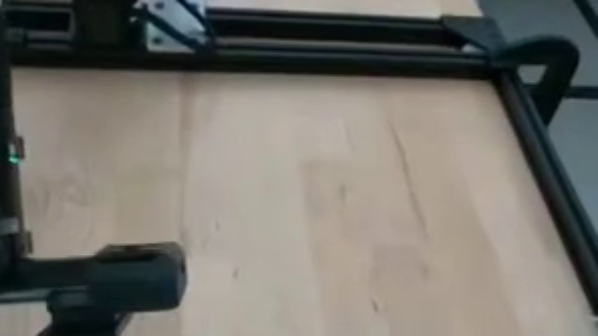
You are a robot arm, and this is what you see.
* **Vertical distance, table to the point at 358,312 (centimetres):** 0.0
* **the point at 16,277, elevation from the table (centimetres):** 16.1
